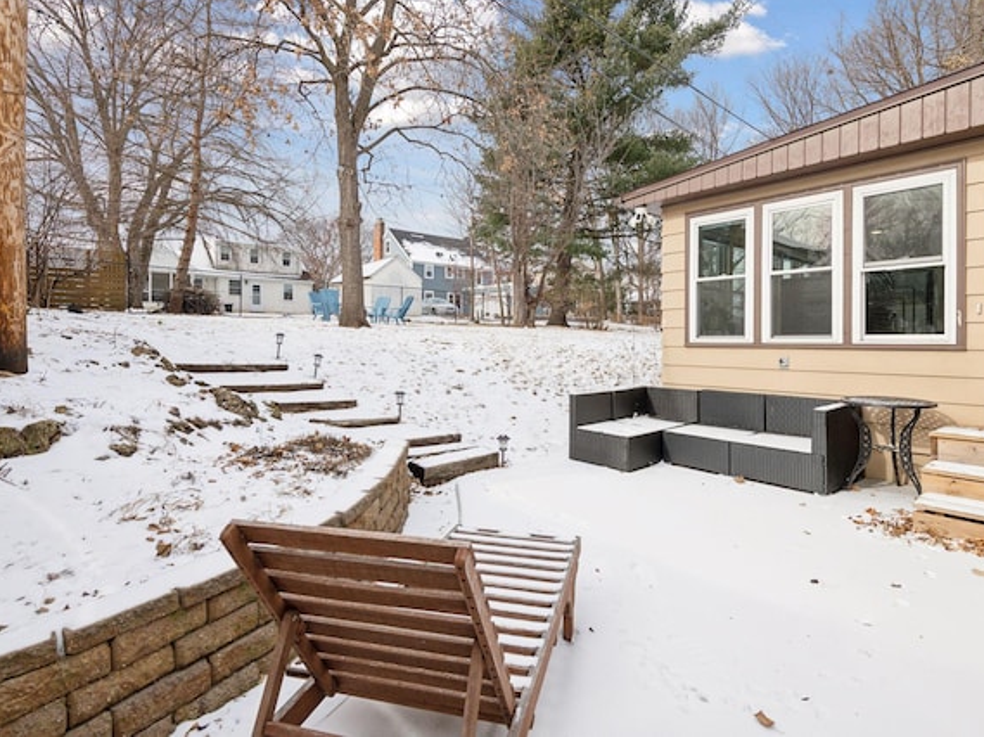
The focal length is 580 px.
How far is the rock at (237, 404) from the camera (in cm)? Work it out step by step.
Edges: (210, 392), (259, 414)
Physical size ≈ 40.5 cm
Size in pixels = √((259 - 210)² + (414 - 392)²) = 54 px
Distance from the camera = focal length · physical size / size in pixels = 580 · 40.5 / 54 = 435.0 cm
